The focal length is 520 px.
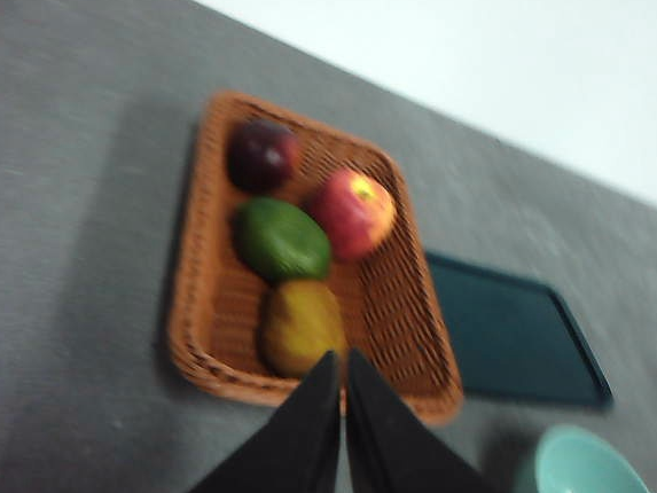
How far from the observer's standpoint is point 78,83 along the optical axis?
465 millimetres

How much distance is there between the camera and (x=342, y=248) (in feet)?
1.388

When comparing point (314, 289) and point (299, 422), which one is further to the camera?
point (314, 289)

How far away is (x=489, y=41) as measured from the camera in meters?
0.760

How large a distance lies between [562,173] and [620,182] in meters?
0.179

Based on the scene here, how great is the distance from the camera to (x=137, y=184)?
0.418 meters

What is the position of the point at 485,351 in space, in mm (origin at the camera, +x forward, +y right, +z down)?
(484, 146, 98)

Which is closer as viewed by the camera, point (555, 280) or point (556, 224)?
point (555, 280)

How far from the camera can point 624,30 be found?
30.20 inches

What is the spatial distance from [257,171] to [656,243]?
31.58 inches

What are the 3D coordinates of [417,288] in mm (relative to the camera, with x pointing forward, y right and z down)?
(409, 71, 33)

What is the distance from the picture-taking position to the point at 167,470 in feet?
0.958

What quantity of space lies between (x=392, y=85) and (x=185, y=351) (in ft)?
2.066

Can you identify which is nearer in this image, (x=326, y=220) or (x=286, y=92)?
(x=326, y=220)

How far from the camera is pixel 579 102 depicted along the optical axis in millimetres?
855

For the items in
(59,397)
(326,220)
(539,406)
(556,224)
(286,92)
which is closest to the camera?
(59,397)

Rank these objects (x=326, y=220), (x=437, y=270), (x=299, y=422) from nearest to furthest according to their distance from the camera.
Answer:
(x=299, y=422)
(x=326, y=220)
(x=437, y=270)

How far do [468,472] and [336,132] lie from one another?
0.445 metres

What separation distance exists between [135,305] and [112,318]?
17 millimetres

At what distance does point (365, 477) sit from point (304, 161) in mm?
422

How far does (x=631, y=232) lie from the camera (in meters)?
0.888

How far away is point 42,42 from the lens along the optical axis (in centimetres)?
47.8

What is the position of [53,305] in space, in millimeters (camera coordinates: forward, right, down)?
(321, -166, 36)
